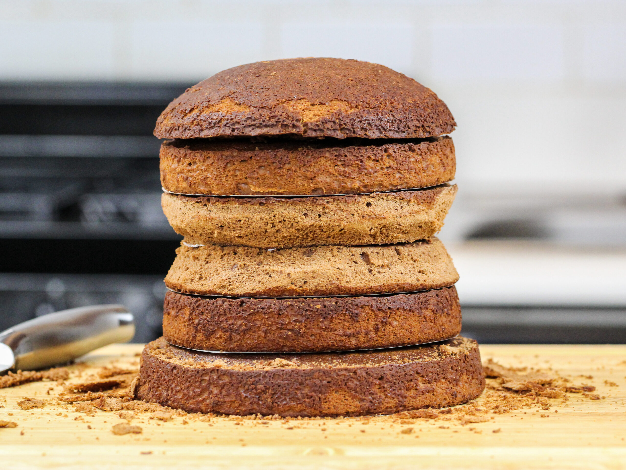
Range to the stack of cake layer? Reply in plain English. In camera coordinates, the stack of cake layer has a depth of 64.9 centimeters.
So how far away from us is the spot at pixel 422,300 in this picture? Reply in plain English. The spot at pixel 422,300 has a depth from the camera of 66.0 centimeters.
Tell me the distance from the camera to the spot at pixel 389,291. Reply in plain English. Seen from the camera, the spot at pixel 389,291 lies at a depth of 64.8 centimeters.
